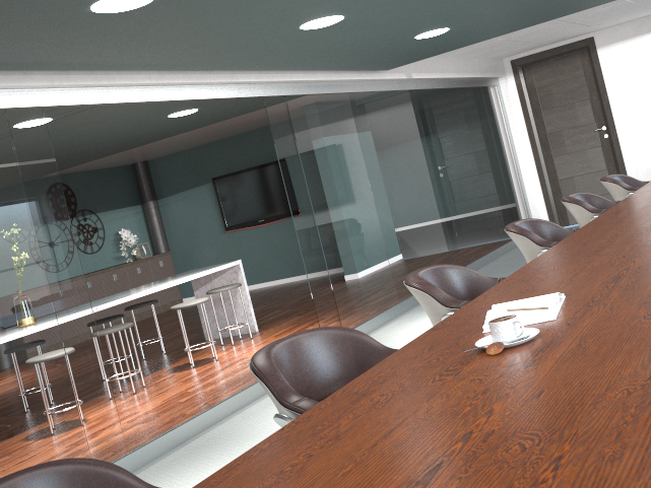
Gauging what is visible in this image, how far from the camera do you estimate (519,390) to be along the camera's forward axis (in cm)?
161

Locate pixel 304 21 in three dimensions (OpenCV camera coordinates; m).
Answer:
(-0.11, -1.18, 4.72)

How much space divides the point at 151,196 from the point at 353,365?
1141 centimetres

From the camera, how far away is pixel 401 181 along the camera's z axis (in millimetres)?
7929

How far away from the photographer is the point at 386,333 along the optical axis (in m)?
6.73

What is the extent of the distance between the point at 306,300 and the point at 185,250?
4.08 meters

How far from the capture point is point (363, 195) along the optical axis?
726 centimetres

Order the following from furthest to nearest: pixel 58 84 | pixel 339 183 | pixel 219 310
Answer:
pixel 219 310, pixel 339 183, pixel 58 84

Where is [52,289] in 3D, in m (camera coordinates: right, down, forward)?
(-1.31, 0.22, 4.40)

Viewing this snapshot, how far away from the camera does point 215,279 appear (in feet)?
28.6

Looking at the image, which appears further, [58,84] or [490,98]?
[490,98]

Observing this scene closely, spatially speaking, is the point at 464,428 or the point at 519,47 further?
the point at 519,47

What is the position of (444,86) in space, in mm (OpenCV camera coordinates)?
(1228, -1625, 9183)

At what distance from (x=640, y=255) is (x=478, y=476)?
68.1 inches

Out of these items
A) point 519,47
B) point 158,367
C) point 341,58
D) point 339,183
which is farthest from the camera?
point 519,47

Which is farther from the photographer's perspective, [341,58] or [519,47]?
[519,47]

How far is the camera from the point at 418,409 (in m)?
1.65

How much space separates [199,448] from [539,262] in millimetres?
2325

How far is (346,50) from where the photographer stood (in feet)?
19.9

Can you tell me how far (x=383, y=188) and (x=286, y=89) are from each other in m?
1.48

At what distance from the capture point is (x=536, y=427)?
137cm

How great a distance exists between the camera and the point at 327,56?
6135 mm

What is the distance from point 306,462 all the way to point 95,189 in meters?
12.0
